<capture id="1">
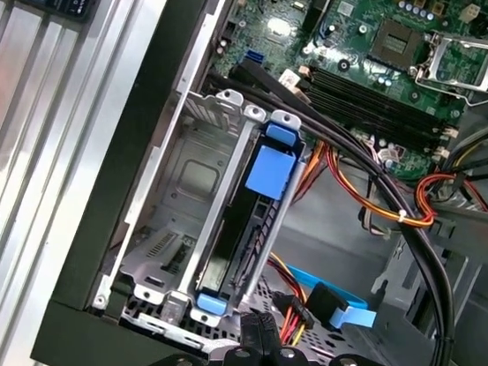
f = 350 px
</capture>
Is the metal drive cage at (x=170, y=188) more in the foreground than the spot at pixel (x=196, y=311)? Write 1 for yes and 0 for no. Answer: 0
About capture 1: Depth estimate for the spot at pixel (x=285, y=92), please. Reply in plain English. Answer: 26.5 cm from the camera.
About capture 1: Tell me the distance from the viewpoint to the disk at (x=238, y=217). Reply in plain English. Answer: 20.3 cm, roughly.
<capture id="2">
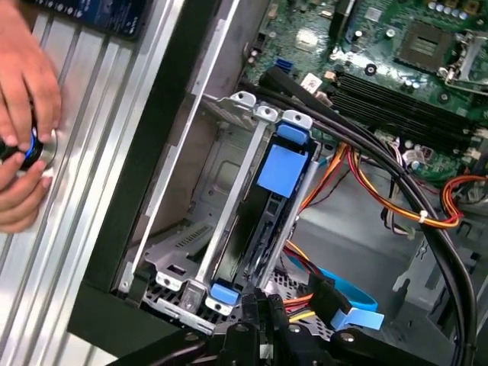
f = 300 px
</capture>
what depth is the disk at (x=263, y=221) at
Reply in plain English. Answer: Around 18.4 cm.
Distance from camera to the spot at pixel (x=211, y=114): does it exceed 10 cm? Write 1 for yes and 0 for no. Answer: 1
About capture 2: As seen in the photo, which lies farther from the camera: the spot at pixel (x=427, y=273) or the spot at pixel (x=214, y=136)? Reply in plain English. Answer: Farther: the spot at pixel (x=214, y=136)
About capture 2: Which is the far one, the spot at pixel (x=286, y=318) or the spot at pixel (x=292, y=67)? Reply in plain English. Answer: It would be the spot at pixel (x=292, y=67).
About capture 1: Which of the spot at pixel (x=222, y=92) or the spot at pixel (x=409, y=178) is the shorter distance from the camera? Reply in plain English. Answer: Pretty sure it's the spot at pixel (x=222, y=92).
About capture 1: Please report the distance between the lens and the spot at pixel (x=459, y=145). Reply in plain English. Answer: I'd estimate 33.7 cm.
